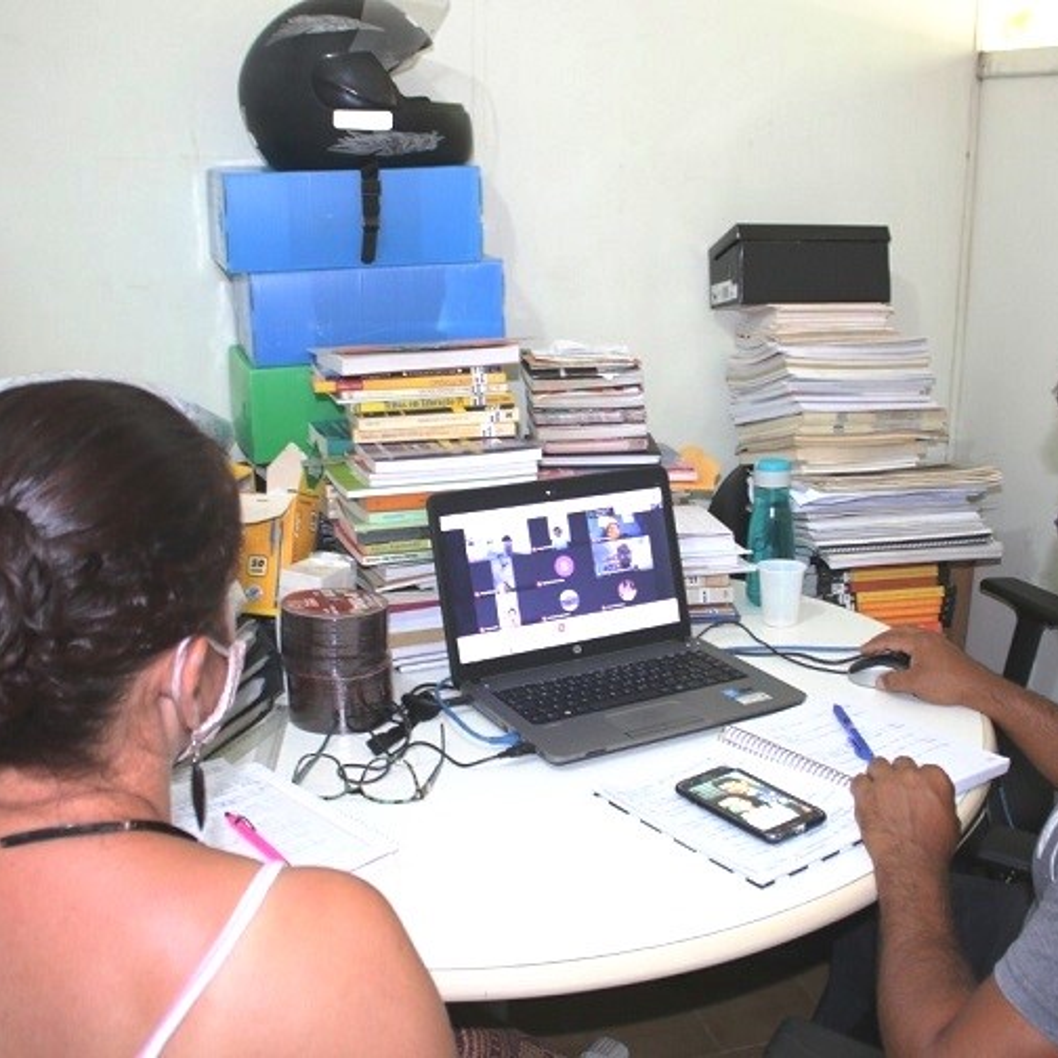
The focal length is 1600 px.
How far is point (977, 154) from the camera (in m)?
2.54
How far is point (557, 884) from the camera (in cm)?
137.4
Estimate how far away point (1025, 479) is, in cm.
249.0
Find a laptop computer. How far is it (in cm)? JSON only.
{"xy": [580, 614], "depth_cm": 175.5}
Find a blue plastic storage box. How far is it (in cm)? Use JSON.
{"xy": [366, 307], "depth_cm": 206.4}
